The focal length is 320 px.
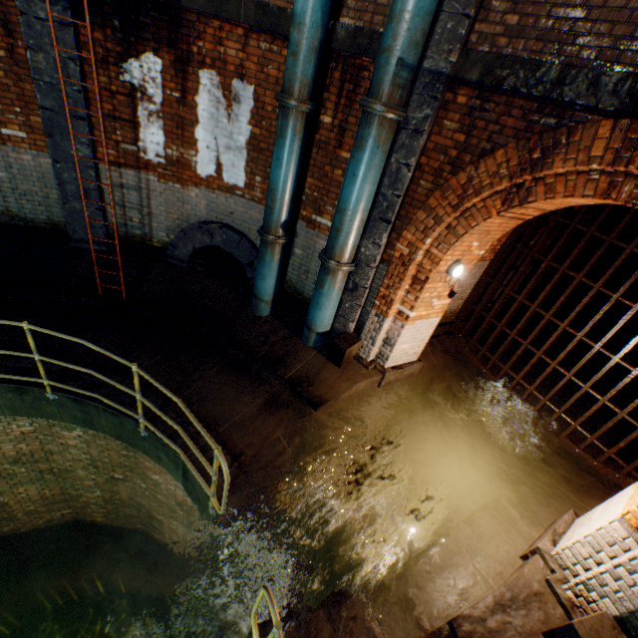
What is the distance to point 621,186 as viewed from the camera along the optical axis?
10.0ft

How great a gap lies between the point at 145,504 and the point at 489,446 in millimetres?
7028

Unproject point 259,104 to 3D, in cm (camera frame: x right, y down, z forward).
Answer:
(-95, -344, 510)

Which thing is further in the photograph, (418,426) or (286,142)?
(418,426)

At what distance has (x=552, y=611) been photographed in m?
3.47

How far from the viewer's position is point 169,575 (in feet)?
28.1

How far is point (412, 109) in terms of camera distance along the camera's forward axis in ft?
13.3

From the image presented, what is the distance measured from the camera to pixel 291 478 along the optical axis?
14.4 ft

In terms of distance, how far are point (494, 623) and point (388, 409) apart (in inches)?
115

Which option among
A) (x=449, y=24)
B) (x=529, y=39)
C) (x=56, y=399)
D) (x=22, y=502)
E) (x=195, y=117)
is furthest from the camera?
(x=22, y=502)

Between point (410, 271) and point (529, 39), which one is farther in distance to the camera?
point (410, 271)

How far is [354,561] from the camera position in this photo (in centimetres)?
386

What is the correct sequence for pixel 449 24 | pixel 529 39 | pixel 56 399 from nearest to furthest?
pixel 529 39
pixel 449 24
pixel 56 399

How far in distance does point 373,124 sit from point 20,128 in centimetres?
594

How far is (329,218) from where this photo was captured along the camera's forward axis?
5.52 m

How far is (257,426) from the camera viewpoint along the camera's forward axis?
15.6 ft

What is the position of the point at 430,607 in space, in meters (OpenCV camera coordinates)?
(1.22, 3.18, 3.52)

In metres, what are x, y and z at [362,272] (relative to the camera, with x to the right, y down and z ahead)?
(0.72, -0.77, 5.33)

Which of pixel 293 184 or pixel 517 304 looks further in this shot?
pixel 517 304

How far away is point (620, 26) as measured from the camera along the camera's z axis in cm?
286

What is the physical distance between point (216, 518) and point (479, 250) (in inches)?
203

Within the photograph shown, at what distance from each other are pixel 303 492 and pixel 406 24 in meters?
5.79

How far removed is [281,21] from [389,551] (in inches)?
283
